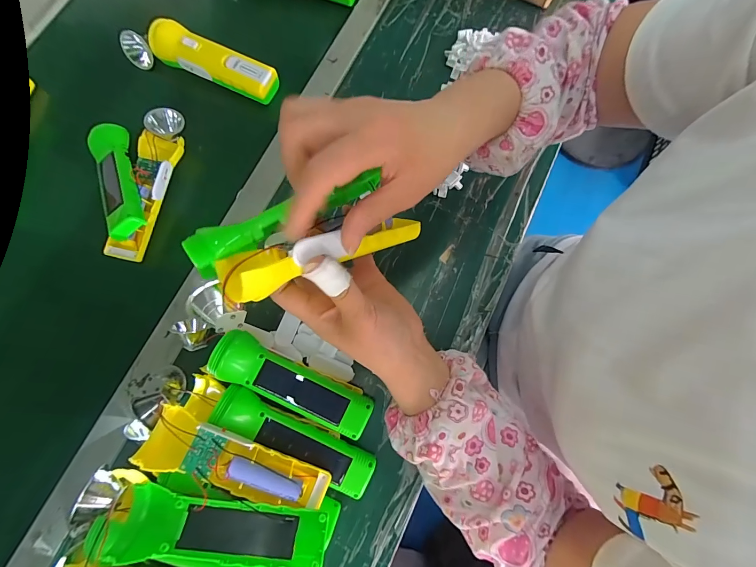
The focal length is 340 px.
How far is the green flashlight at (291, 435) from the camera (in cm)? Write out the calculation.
Edge pixels: (217, 400), (370, 481)
Physical size ≈ 16.5 cm
Size in the image = √((370 - 217)² + (481 - 400)²) = 173 px
Distance = focal length · physical size / size in the image = 340 · 16.5 / 173 = 32.4 cm
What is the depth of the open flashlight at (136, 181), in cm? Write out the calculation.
Edge pixels: (144, 116), (143, 258)
Physical size ≈ 17.0 cm
Size in the image = √((144 - 143)² + (258 - 116)²) = 142 px
Distance = focal length · physical size / size in the image = 340 · 17.0 / 142 = 40.7 cm
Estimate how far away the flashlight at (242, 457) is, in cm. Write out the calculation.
Edge pixels: (151, 432), (319, 507)
Physical size ≈ 16.1 cm
Size in the image = √((319 - 151)² + (507 - 432)²) = 184 px
Distance = focal length · physical size / size in the image = 340 · 16.1 / 184 = 29.8 cm
